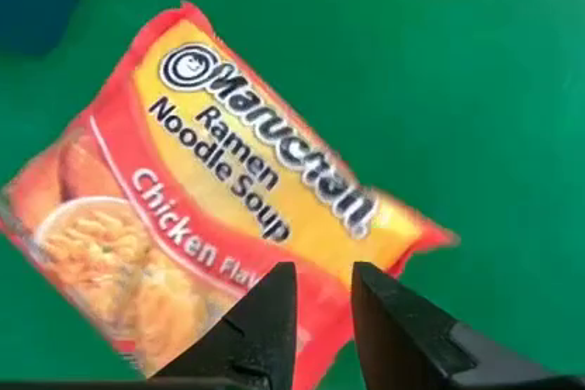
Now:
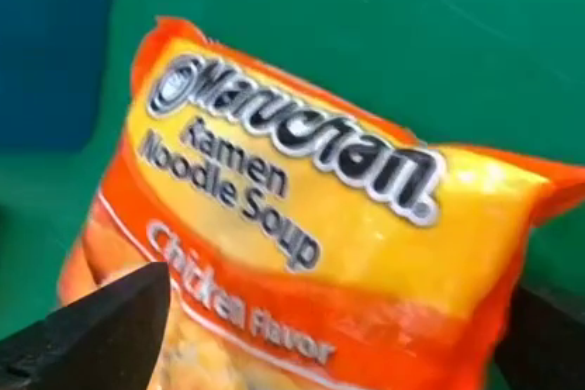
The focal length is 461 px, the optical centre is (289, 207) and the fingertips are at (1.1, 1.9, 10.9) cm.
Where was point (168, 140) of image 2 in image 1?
[182, 112]
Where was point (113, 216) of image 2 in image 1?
[104, 150]
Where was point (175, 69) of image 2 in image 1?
[190, 51]
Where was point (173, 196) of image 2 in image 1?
[171, 155]
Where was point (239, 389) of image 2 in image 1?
[197, 307]
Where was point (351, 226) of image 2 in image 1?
[314, 225]
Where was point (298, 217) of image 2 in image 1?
[278, 207]
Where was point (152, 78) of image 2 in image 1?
[164, 48]
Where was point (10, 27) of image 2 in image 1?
out of view
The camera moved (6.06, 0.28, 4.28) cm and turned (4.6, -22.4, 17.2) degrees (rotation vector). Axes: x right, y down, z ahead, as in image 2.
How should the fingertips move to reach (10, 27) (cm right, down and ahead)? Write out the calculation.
Match in image 1: out of view, so can't triangulate
Depth by eye ≈ 16.5 cm
Right of the camera = (x - centre x) × depth / focal length = (10 - 289) × 16.5 / 461 = -10.0 cm
Down from the camera = (y - centre y) × depth / focal length = (27 - 207) × 16.5 / 461 = -6.4 cm
Offset = (right, down, depth) - fingertips = (-10.0, -6.4, 16.5) - (1.1, 1.9, 10.9) = (-11.1, -8.3, 5.6) cm
Between the fingers? no
